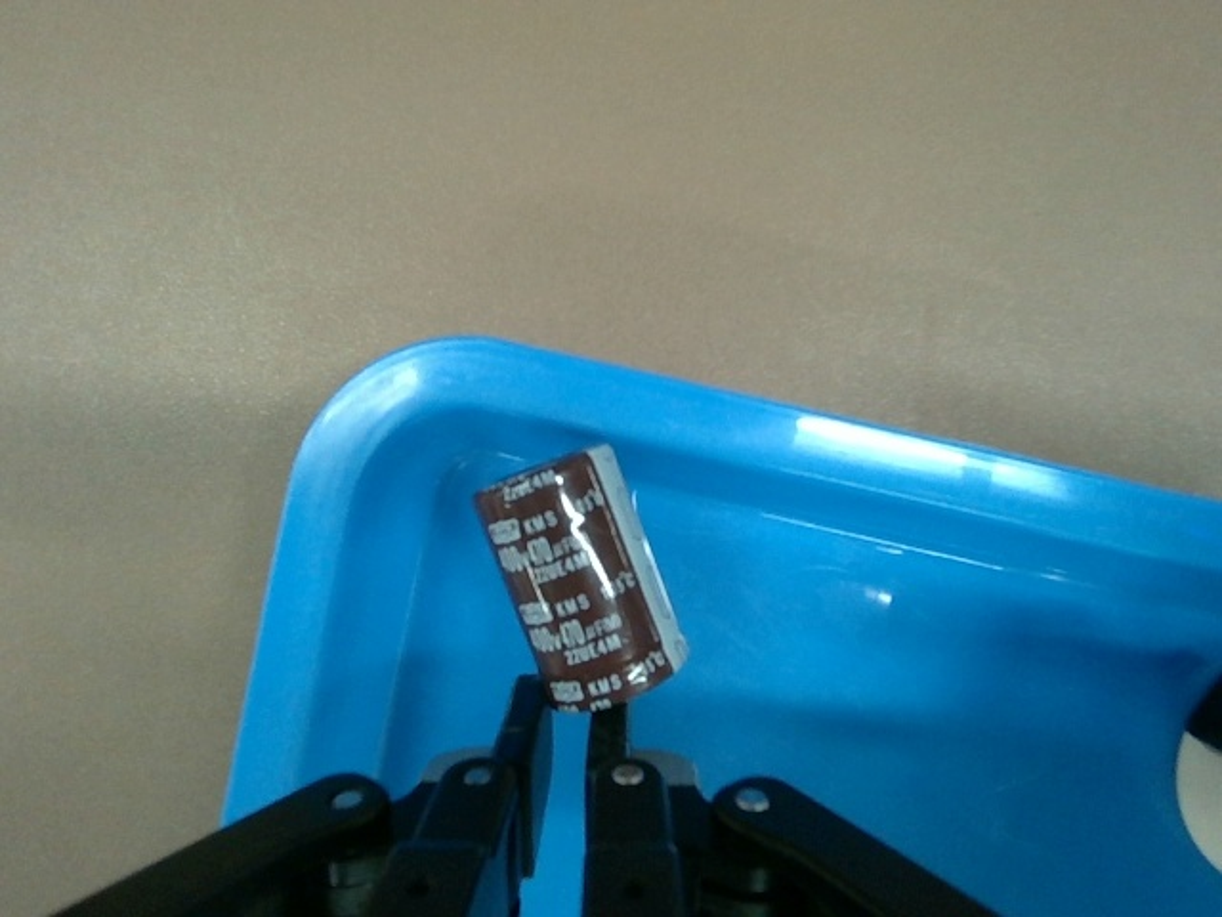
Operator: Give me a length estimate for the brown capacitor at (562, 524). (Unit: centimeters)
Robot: 4.2 cm
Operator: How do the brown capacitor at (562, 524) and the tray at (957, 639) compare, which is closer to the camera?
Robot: the brown capacitor
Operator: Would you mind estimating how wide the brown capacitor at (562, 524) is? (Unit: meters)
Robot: 0.025 m
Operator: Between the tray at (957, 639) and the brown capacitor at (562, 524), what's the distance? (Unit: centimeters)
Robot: 10.7 cm
